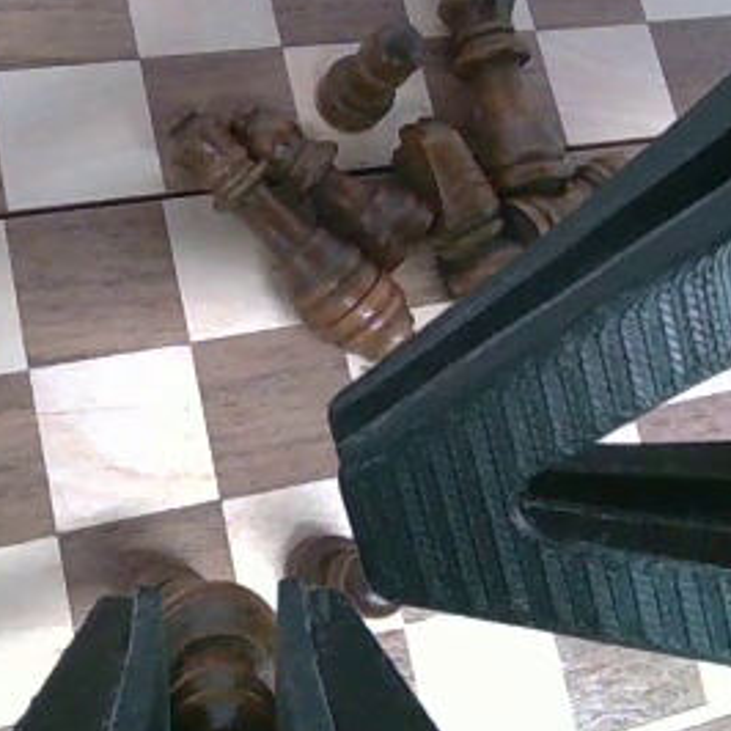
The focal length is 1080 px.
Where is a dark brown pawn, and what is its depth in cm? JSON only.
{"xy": [380, 218], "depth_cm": 20.4}
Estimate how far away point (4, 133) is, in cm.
20.5
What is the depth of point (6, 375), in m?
0.19
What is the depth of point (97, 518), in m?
0.19
